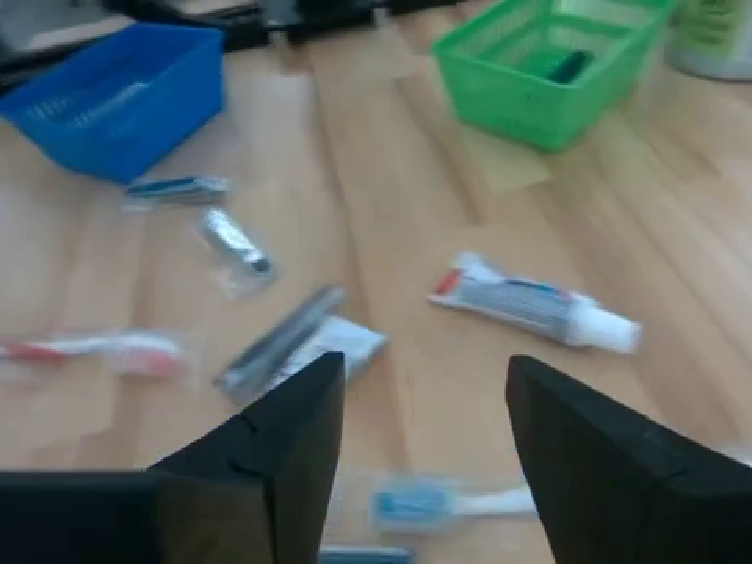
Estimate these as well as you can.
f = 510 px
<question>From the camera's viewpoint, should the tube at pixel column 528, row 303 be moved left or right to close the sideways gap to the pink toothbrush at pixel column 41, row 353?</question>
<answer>left</answer>
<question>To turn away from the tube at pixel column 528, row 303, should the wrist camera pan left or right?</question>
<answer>left</answer>
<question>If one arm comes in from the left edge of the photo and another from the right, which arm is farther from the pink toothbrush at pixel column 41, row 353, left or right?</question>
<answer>right</answer>
